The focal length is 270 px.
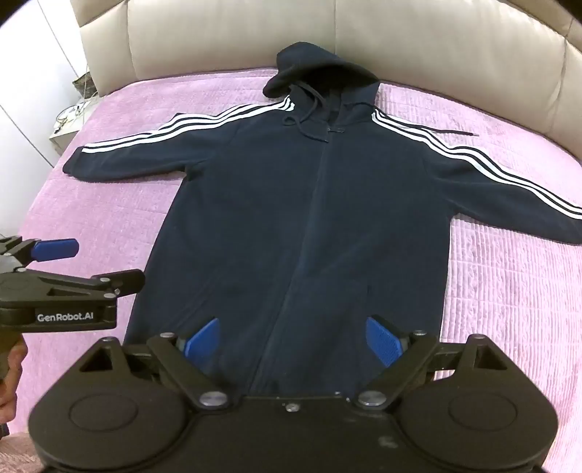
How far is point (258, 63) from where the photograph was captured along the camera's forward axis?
609mm

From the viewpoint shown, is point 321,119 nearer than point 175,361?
No

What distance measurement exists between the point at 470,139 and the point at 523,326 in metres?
0.412

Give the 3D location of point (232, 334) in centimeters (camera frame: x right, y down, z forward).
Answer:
(-8.8, 11.0, 35.4)

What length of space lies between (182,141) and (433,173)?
0.511 m

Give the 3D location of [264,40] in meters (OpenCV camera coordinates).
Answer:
(-0.085, -0.551, 0.536)

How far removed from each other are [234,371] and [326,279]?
17.8 cm

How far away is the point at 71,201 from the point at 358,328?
71.6 centimetres

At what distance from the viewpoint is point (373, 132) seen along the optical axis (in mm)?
487

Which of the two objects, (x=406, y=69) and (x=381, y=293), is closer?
(x=381, y=293)

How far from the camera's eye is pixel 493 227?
386 mm

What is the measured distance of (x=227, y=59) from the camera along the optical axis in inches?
23.86

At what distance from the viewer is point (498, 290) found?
34.3cm

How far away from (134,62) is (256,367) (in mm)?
989

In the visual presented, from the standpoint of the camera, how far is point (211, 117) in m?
0.554

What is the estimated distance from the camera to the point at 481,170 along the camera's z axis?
0.423 m

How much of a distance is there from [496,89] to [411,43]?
0.849 feet

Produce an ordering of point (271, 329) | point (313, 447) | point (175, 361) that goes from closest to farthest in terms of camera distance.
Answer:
point (313, 447)
point (175, 361)
point (271, 329)

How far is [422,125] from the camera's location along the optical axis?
0.497 metres

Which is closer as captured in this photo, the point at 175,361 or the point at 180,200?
the point at 175,361

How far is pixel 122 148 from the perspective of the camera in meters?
0.529

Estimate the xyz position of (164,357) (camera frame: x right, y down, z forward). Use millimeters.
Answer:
(-38, 29, 66)

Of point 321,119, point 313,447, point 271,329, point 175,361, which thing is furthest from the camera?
point 321,119
